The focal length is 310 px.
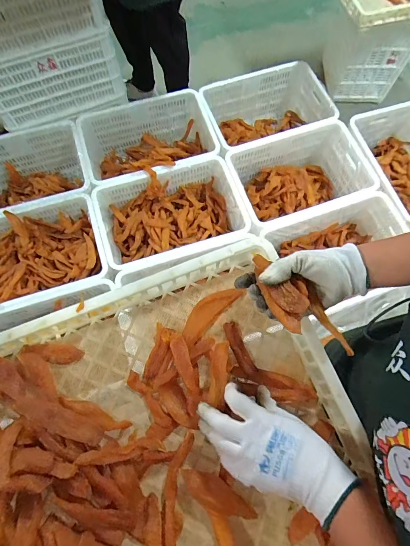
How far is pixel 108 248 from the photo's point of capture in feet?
3.685

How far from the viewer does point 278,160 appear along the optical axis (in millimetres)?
1402

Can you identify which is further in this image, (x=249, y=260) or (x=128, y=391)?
(x=249, y=260)

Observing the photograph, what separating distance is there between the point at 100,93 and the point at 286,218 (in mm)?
989

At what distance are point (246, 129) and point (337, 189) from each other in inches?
19.82

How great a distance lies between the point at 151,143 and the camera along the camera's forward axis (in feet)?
4.934

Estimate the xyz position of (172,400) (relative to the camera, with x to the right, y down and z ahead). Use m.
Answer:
(-0.045, 0.178, 0.431)

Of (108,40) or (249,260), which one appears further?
(108,40)

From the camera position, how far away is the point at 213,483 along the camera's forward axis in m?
0.388

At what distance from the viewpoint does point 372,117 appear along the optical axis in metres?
1.299

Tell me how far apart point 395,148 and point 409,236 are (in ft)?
4.368

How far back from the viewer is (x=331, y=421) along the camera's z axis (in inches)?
17.03

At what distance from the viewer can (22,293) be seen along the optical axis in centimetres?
108.4

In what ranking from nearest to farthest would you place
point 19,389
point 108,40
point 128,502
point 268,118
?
point 128,502 → point 19,389 → point 108,40 → point 268,118

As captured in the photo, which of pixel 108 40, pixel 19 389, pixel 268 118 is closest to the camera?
pixel 19 389

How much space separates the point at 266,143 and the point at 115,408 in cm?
115.9

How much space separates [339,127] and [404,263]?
44.40 inches

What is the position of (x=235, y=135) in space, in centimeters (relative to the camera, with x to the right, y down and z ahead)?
(14.0, -62.8, 141.2)

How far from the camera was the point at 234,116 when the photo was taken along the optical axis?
1578 millimetres

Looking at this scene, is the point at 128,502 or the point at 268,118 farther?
the point at 268,118

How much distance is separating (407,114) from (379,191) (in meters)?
0.420

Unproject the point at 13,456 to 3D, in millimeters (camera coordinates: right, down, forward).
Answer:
(-229, 220, 369)

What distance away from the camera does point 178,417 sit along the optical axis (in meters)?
0.420
